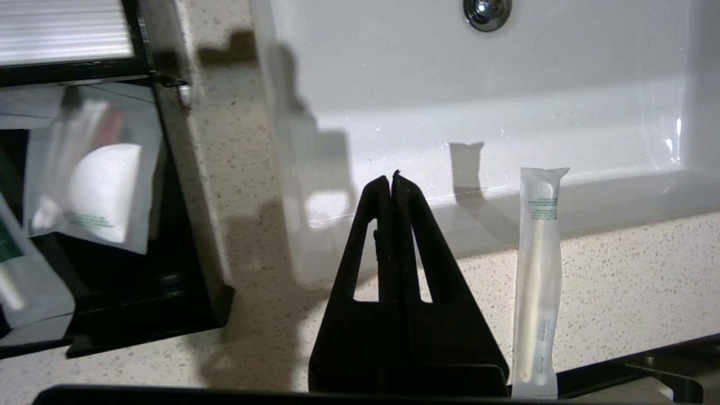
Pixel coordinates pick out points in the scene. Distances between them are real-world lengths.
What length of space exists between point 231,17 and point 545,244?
271 millimetres

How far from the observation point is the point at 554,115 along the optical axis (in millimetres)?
390

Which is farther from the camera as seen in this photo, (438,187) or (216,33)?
(438,187)

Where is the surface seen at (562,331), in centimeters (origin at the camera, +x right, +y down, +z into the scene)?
(17.8, 10.9, 32.1)

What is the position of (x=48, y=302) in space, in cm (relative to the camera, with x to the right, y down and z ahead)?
(-19.6, 6.0, 22.8)

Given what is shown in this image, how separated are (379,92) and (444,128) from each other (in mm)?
77

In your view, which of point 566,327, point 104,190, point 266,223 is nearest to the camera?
point 104,190

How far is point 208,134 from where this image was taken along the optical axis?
0.769 ft

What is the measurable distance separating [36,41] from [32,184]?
8.8 cm

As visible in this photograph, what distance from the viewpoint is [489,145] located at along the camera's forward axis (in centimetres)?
38.4

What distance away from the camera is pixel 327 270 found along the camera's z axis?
0.279 meters

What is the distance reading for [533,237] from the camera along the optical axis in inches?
11.10

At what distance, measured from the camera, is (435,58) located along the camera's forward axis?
34.9 cm

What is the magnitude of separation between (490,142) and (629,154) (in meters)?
0.174

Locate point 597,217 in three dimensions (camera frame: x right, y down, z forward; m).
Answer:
(0.219, 0.010, 0.337)

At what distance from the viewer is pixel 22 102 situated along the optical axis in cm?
18.5

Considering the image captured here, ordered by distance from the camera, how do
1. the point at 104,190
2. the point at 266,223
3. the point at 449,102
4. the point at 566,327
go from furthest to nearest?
the point at 449,102 → the point at 566,327 → the point at 266,223 → the point at 104,190

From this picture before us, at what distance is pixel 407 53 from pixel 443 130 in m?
0.082

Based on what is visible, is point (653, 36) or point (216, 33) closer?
point (216, 33)

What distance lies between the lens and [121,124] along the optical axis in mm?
201

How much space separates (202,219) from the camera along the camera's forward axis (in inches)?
9.00

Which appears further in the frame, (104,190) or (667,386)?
(667,386)
